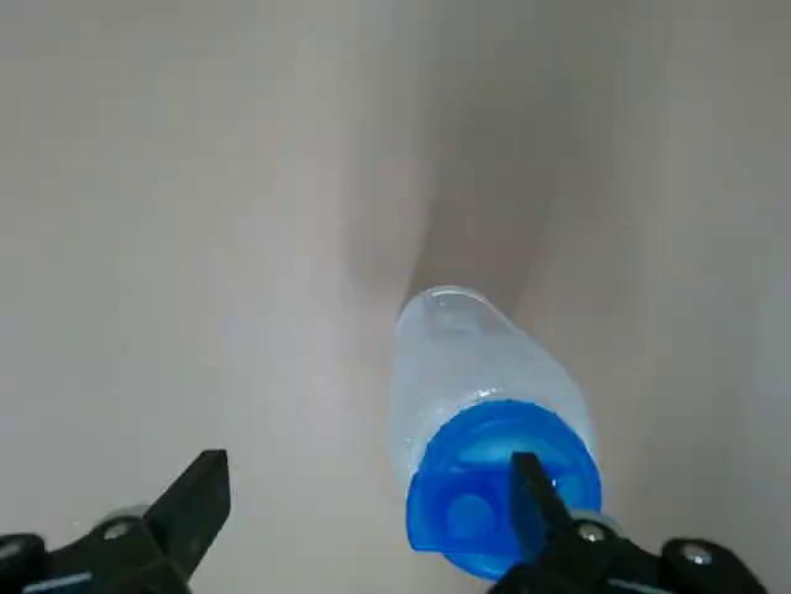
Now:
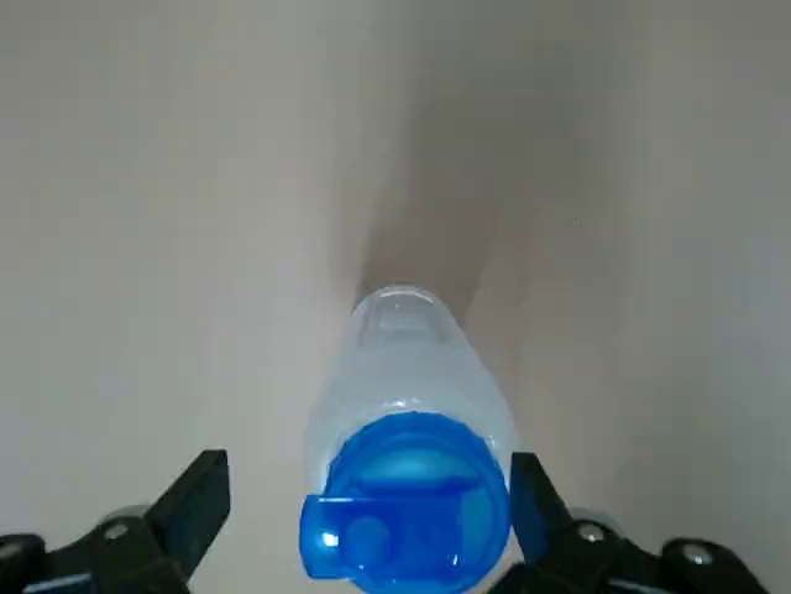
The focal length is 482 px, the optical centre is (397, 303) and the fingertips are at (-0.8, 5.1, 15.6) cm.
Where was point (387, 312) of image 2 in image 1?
[441, 310]
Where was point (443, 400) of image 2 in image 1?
[528, 390]
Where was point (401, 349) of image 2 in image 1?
[470, 345]
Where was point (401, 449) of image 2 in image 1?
[497, 433]
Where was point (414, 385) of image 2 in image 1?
[500, 376]
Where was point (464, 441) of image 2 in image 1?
[555, 427]
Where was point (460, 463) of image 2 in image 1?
[552, 447]
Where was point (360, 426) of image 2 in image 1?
[455, 412]
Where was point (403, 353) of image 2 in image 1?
[475, 348]
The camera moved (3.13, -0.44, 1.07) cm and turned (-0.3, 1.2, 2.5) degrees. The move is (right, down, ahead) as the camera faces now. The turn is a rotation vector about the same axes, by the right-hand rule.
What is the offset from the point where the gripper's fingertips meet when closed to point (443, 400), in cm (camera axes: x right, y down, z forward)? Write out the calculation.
Match in image 1: (528, 390)
Lens distortion: small
Corrected for the turn = (528, 390) rotated by (0.3, -1.2, -2.5) degrees = (521, 381)
Shift in x = 521 - 443 = 78 px
Pixels from centre = 521 - 397 = 124 px
Depth = (focal length * move right - pixels from centre * move ahead) / shift = (482 * 3.13 - 124 * 1.07) / 78 = (1508.66 - 132.68) / 78 = 1375.98 / 78 = 17.6 cm
Right of the camera = (x - centre x) * depth / focal length = (443 - 397) * 17.6 / 482 = 1.7 cm
Down from the camera = (y - centre y) * depth / focal length = (400 - 303) * 17.6 / 482 = 3.5 cm
Offset = (right, down, depth) - fingertips = (1.7, 3.5, 17.6) - (-0.8, 5.1, 15.6) = (2.5, -1.6, 2.0) cm
Is that point where the fingertips would close? no
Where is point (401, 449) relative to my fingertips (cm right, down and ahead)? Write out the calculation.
Match in image 1: (497, 433)
Lens distortion: small
Corrected for the turn = (497, 433) rotated by (0.3, -1.2, -2.5) degrees = (492, 426)
Shift in x = 492 - 401 = 91 px
Pixels from centre = 492 - 397 = 95 px
Depth = (focal length * move right - pixels from centre * move ahead) / shift = (482 * 3.13 - 95 * 1.07) / 91 = (1508.66 - 101.65) / 91 = 1407.01 / 91 = 15.5 cm
Right of the camera = (x - centre x) * depth / focal length = (401 - 397) * 15.5 / 482 = 0.1 cm
Down from the camera = (y - centre y) * depth / focal length = (449 - 303) * 15.5 / 482 = 4.7 cm
Offset = (right, down, depth) - fingertips = (0.1, 4.7, 15.5) - (-0.8, 5.1, 15.6) = (0.9, -0.4, -0.1) cm
Is that point where the fingertips would close? yes
